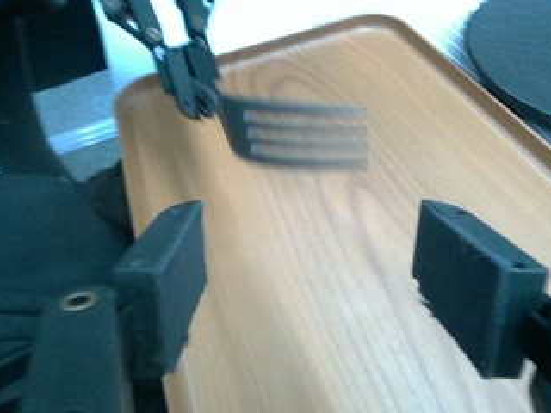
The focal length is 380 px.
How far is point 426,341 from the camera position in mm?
187

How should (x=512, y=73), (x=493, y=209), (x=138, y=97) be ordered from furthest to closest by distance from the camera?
(x=138, y=97)
(x=512, y=73)
(x=493, y=209)

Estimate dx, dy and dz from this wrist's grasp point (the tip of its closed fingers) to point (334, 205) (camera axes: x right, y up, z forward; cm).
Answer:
(2.9, 0.7, 12.8)

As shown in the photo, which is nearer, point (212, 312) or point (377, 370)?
point (377, 370)

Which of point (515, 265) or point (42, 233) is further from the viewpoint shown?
point (42, 233)

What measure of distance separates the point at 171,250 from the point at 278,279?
14.1 cm

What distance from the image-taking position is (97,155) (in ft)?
4.628

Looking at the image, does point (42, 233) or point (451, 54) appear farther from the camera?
point (451, 54)

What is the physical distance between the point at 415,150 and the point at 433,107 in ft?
0.157

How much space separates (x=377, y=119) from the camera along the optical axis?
0.922ft

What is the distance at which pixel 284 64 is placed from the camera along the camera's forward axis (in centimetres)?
33.1

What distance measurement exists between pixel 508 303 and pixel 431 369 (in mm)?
130

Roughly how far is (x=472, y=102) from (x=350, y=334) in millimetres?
200

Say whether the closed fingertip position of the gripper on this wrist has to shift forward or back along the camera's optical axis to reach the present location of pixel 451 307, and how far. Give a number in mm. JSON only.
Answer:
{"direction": "back", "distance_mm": 27}

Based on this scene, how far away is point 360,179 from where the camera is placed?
0.818 ft

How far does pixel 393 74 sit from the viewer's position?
12.17 inches

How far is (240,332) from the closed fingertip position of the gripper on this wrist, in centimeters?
10.9

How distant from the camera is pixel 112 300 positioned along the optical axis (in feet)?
0.227

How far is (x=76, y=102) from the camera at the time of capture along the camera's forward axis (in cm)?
154.9

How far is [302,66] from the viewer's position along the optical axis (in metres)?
0.327

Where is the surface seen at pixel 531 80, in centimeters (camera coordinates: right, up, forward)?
(19.1, 9.4, 27.6)

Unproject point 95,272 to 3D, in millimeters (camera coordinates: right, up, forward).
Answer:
(-116, -43, 240)

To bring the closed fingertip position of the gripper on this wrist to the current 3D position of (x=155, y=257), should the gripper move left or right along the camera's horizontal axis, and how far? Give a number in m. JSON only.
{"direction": "left", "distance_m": 0.033}

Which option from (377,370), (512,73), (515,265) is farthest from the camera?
(512,73)

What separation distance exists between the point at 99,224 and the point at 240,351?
0.164m

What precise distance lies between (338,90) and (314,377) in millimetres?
218

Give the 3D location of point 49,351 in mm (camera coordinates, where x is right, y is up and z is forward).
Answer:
(-35, -23, 58)
